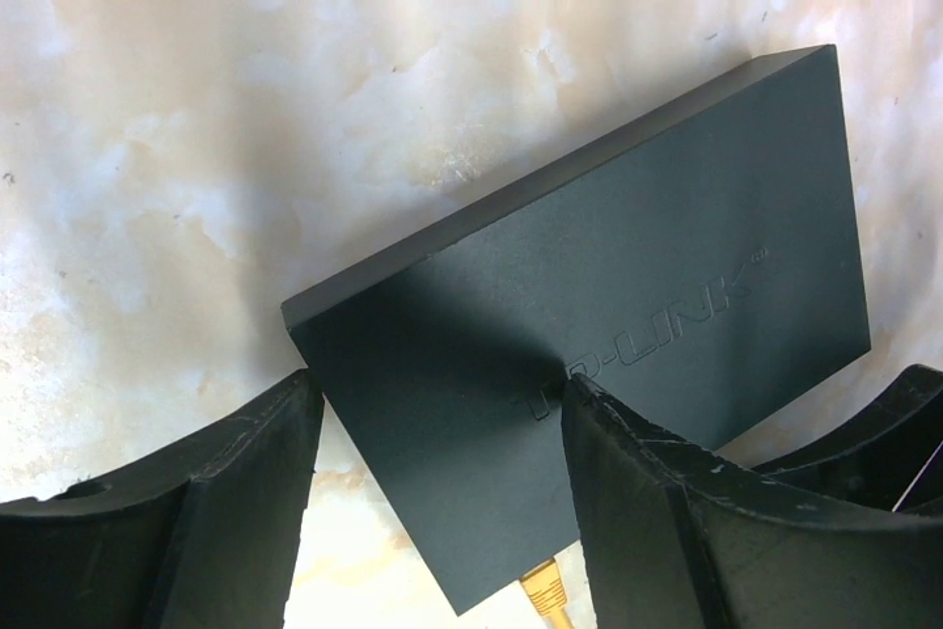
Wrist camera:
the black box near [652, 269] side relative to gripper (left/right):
right
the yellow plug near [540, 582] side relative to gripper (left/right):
right
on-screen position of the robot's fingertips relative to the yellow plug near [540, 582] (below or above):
above
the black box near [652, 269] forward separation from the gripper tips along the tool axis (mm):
24
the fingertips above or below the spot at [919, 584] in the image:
above
